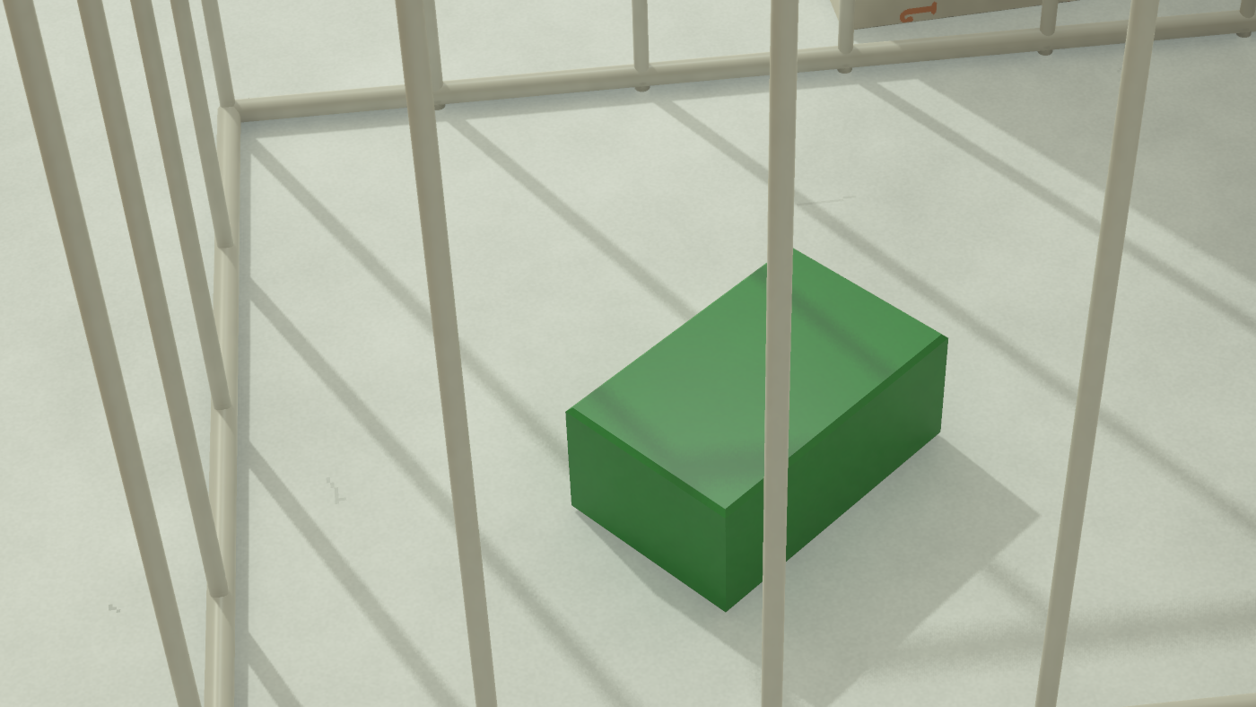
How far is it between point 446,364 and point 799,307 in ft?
0.428

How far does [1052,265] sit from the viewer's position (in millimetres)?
493

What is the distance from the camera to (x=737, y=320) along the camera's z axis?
1.461 feet

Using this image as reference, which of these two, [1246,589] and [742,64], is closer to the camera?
[1246,589]

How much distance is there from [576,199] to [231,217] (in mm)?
72

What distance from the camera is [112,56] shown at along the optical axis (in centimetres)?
34.8

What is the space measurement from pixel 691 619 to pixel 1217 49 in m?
0.203

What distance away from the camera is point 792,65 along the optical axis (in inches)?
11.90

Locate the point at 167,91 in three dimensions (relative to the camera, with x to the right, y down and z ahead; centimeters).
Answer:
(-7.8, -4.4, 41.1)

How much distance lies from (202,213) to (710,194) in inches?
4.22

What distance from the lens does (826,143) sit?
524 millimetres

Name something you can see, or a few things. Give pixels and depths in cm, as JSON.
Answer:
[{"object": "block", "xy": [705, 425], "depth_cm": 42.6}]

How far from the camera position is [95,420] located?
0.469 meters

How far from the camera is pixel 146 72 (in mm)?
407

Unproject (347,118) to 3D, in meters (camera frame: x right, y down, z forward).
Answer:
(-0.062, -0.052, 0.535)

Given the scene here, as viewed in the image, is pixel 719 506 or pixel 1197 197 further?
pixel 1197 197

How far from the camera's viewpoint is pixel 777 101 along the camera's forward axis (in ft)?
1.004
